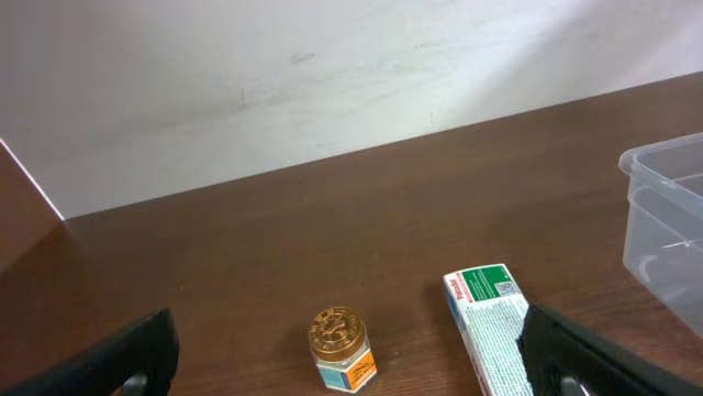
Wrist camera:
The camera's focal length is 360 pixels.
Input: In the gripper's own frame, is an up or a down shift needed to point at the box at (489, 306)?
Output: To aim directly at the box at (489, 306), the end effector must shift, in its own frame, down.
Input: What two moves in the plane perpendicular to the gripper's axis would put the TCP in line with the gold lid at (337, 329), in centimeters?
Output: The gripper should go 1.0 centimeters to the left and 11.2 centimeters down.
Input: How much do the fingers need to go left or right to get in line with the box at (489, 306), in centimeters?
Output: It's 10.0 centimeters to the right.
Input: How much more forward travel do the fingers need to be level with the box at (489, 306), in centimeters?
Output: About 12.7 centimeters along the axis.
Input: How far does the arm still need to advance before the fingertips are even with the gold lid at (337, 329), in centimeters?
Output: Something like 10.7 centimeters.
